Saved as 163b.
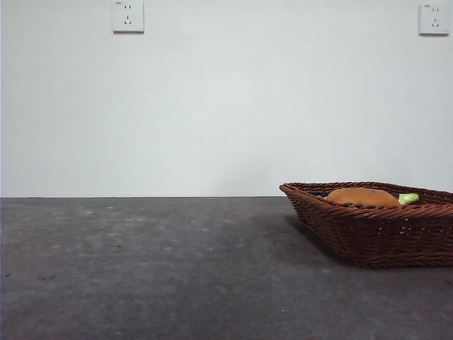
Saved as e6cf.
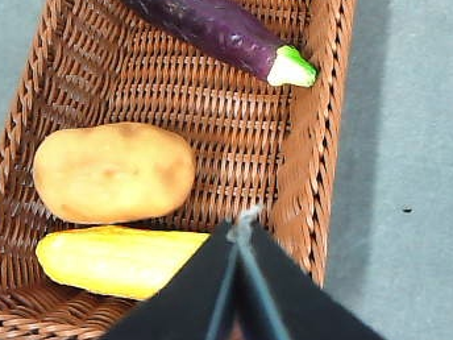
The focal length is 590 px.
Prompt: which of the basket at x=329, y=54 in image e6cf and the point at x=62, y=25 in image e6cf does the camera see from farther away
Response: point at x=62, y=25 in image e6cf

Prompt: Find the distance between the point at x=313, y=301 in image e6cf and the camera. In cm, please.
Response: 9.4

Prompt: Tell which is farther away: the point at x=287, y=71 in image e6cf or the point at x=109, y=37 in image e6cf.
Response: point at x=109, y=37 in image e6cf

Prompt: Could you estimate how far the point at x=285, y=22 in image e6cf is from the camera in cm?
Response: 40.8

